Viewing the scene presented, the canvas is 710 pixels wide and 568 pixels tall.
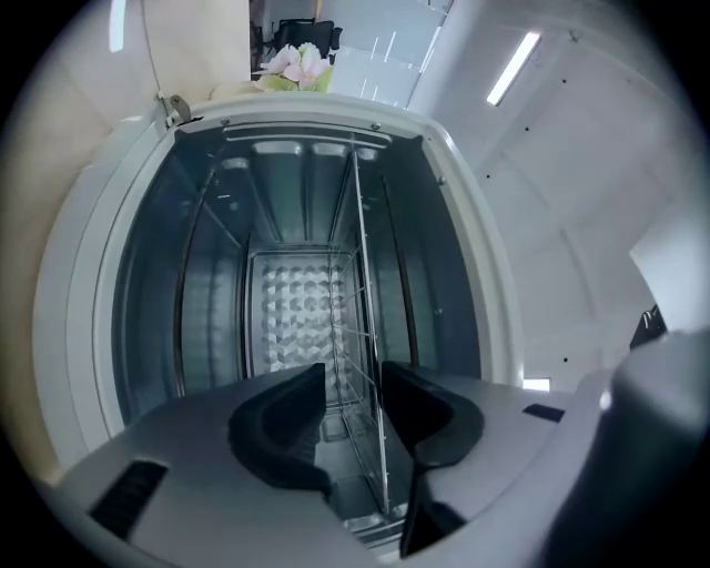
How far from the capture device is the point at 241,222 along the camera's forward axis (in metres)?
0.200

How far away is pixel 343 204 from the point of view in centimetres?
19.3

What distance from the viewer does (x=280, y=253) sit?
0.952 ft

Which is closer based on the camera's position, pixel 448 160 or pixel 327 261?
pixel 448 160

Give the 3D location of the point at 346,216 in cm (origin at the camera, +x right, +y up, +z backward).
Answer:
(-1.1, 8.9, -21.7)

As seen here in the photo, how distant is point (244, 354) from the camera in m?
0.230

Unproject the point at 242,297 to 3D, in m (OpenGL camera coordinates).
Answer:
(-0.187, -0.026, -0.249)

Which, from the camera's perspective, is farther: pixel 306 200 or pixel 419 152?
pixel 306 200

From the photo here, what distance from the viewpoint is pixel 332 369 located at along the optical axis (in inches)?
9.33

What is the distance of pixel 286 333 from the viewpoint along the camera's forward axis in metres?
0.240

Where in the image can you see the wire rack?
[361,300]

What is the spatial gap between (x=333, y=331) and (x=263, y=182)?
0.221 meters

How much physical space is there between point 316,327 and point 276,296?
86mm

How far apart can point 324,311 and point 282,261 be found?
0.121 metres

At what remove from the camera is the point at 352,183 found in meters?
0.159

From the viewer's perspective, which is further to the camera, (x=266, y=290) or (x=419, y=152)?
(x=266, y=290)

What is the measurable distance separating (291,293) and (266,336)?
0.273 ft

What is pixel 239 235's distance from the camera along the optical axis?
22.7 cm
